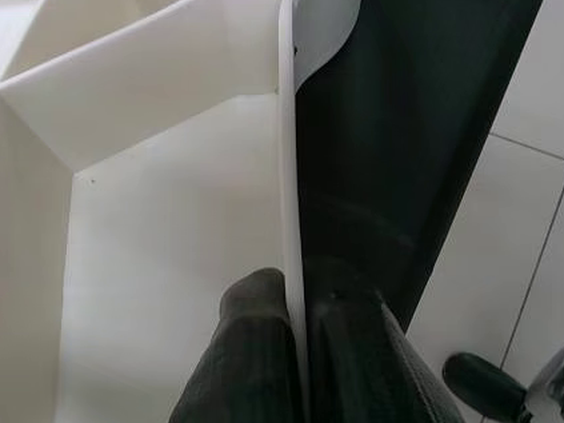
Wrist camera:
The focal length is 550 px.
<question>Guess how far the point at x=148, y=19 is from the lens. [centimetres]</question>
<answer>13.6 centimetres from the camera.</answer>
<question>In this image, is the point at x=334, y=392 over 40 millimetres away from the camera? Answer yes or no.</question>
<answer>Yes</answer>
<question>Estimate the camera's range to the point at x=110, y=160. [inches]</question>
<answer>6.4 inches or so.</answer>
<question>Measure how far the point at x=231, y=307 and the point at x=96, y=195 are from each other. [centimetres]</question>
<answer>They're about 9.5 centimetres apart.</answer>
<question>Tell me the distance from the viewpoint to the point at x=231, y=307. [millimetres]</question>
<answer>Its depth is about 76 millimetres.</answer>
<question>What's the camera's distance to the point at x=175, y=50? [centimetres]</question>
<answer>Around 14.4 centimetres.</answer>
